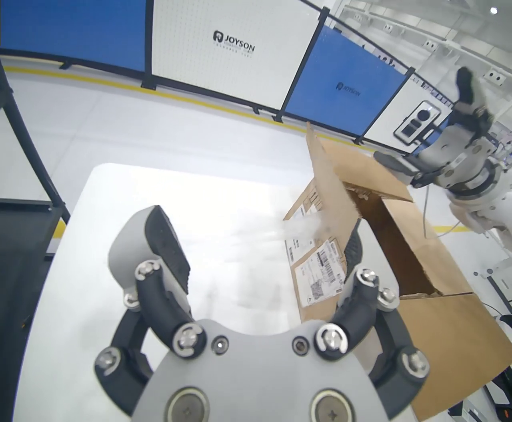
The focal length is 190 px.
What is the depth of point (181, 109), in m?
1.858
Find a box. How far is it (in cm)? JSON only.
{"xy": [427, 277], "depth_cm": 32.1}
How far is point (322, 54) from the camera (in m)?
2.033
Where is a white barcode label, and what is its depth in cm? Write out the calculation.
Pixel: (321, 277)
Edge pixels: (311, 255), (326, 298)
Apparent span = √((326 − 311)² + (298 − 255)²) = 46 px
True span ≈ 8.0 cm
Depth = focal length × true span / apparent span = 190 × 8.0 / 46 = 33.0 cm
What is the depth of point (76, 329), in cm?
23.6
